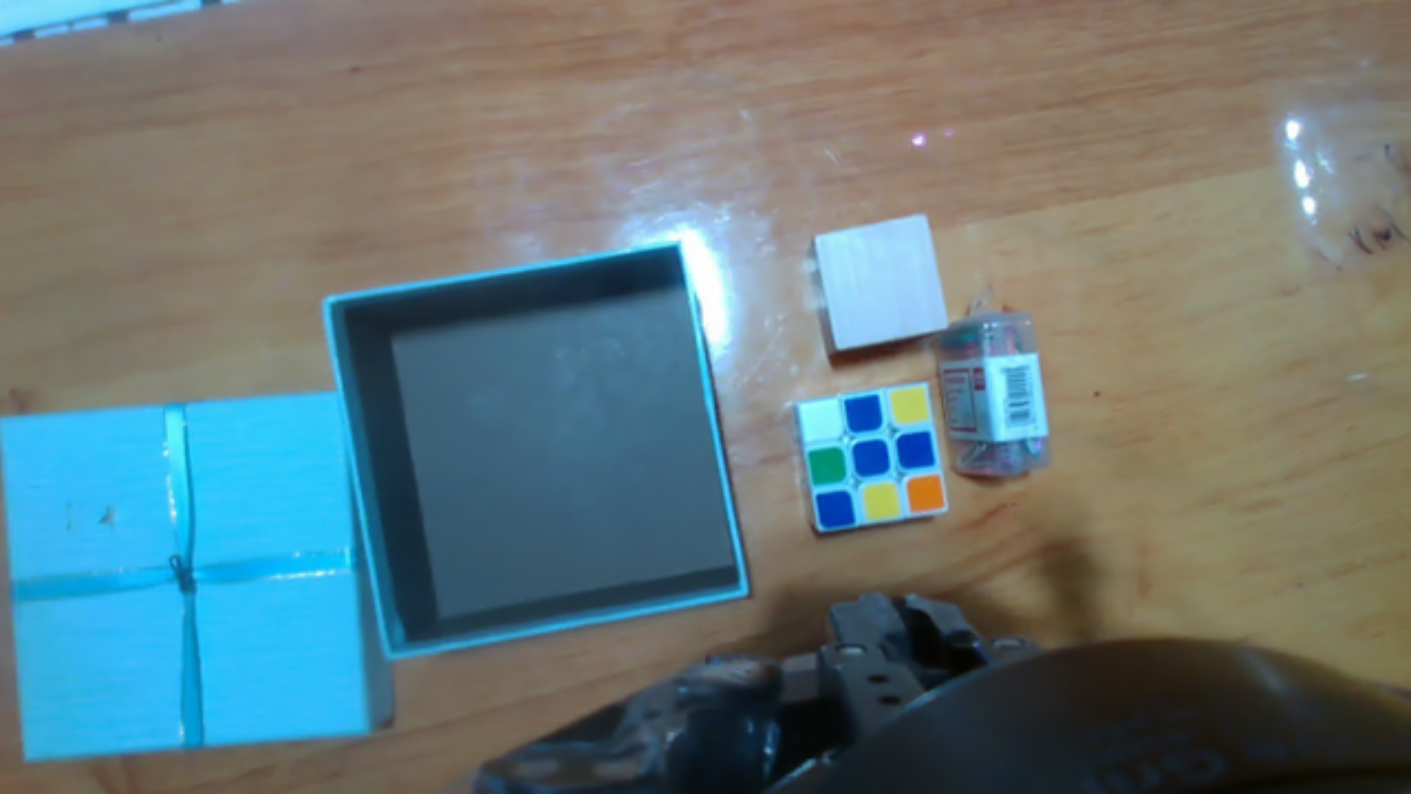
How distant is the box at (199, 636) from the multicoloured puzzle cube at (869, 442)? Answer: 30 cm.
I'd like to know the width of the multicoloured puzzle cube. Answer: 6 cm.
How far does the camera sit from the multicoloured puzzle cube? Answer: 41 cm.
